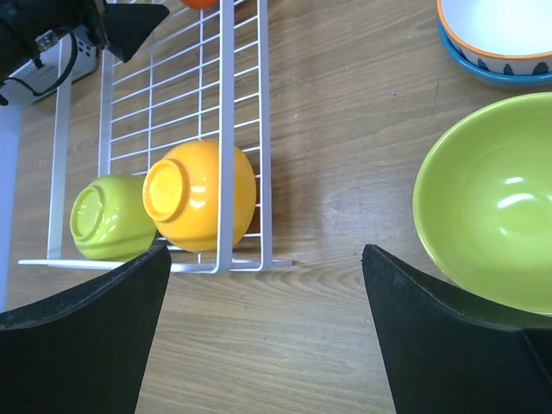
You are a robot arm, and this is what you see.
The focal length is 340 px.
Question: Of the two upright gridlines in a rule-of-thirds overlay, which one, left or right, is closer to the blue bowl at <501, 81>?
Answer: Right

Question: The blue bowl at <501, 81> should sit in the middle of the final image. Adding canvas is not allowed, only trimming: which side, right or left?
Answer: Left

